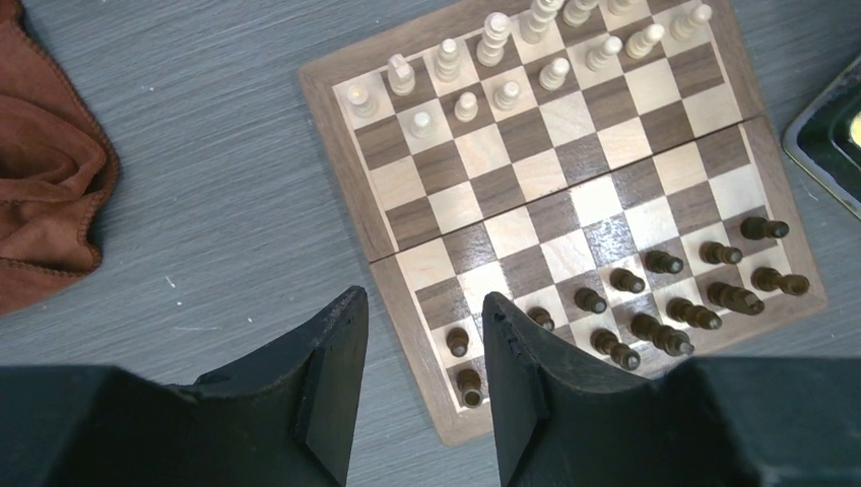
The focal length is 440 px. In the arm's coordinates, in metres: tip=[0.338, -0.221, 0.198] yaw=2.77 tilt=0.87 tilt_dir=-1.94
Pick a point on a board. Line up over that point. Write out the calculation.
Board: pixel (524, 202)
Spot straight below the gripper: (427, 271)
Gap right in the image ≈ 0.065 m
Gap up in the image ≈ 0.047 m
Image right, in the arm's axes = (cos(yaw), sin(yaw)) = (cos(2.77), sin(2.77)) = (-0.932, 0.363)
Image up, in the arm's axes = (-sin(yaw), cos(yaw)) = (-0.363, -0.932)
Move = gap right * image right + gap up * image up = 0.065 * (-0.932, 0.363) + 0.047 * (-0.363, -0.932) = (-0.078, -0.020) m
New position = tip + move = (0.338, -0.221) + (-0.078, -0.020) = (0.260, -0.241) m
Distance to move = sqrt((-0.078)^2 + (-0.020)^2) = 0.081 m
Already lined up (within 0.02 m)? 0.081 >= 0.02, so no
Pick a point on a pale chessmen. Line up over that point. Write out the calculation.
Pale chessmen: pixel (498, 24)
Spot straight below the gripper: (427, 271)
Gap right in the image ≈ 0.040 m
Gap up in the image ≈ 0.142 m
Image right, in the arm's axes = (cos(yaw), sin(yaw)) = (cos(2.77), sin(2.77)) = (-0.932, 0.363)
Image up, in the arm's axes = (-sin(yaw), cos(yaw)) = (-0.363, -0.932)
Move = gap right * image right + gap up * image up = 0.040 * (-0.932, 0.363) + 0.142 * (-0.363, -0.932) = (-0.089, -0.118) m
New position = tip + move = (0.338, -0.221) + (-0.089, -0.118) = (0.249, -0.339) m
Distance to move = sqrt((-0.089)^2 + (-0.118)^2) = 0.148 m
Already lined up (within 0.02 m)? 0.148 >= 0.02, so no
